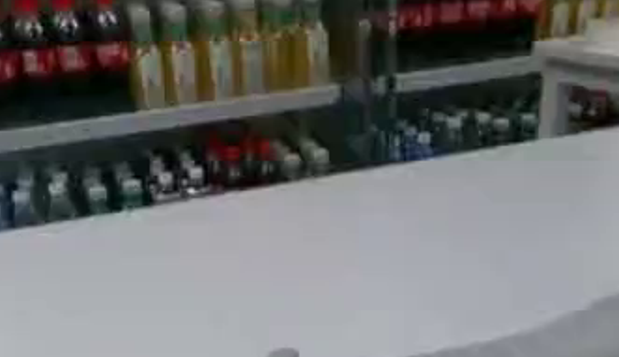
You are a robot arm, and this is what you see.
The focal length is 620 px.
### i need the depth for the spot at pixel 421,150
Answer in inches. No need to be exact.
60 inches.

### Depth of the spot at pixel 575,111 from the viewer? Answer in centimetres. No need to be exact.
167 centimetres.

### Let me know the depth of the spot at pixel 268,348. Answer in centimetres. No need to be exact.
33 centimetres.

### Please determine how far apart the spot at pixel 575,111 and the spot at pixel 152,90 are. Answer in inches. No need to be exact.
42 inches.

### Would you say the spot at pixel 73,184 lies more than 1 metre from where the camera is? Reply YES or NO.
YES.

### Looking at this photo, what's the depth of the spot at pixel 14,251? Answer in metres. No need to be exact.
0.47 metres.

